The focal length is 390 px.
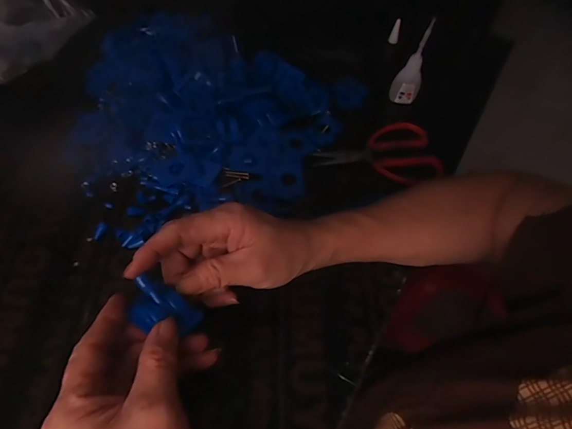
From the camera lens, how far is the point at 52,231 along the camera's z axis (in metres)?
0.363

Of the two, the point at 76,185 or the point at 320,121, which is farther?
the point at 320,121

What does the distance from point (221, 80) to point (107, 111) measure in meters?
0.138

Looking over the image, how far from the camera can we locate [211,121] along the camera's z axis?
1.421 feet

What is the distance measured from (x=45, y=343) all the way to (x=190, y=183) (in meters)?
0.188

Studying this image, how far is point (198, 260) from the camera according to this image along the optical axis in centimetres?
29.7

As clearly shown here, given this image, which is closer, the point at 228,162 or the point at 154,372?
the point at 154,372

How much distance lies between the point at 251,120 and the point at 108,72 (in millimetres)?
194

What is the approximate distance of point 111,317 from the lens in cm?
24.5

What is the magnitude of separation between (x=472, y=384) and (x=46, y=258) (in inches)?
14.07

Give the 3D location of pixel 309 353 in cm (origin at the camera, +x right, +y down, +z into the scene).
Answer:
(2.0, 11.4, 31.8)

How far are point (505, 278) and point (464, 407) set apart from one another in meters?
0.133

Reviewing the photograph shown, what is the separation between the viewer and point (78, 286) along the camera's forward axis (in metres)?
0.336

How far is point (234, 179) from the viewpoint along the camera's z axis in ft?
1.350

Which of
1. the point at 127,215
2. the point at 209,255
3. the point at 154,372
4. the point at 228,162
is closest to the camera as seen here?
the point at 154,372

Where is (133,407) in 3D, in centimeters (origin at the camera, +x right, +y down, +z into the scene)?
(-8.0, 10.1, 20.2)

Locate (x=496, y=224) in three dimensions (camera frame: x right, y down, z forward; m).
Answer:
(0.184, 0.008, 0.338)

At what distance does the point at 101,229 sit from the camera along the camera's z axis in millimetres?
363

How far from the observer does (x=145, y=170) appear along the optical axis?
408 millimetres

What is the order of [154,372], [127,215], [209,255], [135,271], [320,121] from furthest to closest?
[320,121] → [127,215] → [209,255] → [135,271] → [154,372]

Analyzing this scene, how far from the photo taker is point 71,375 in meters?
0.211

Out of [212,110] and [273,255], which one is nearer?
[273,255]

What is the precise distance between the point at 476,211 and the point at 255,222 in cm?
20.4
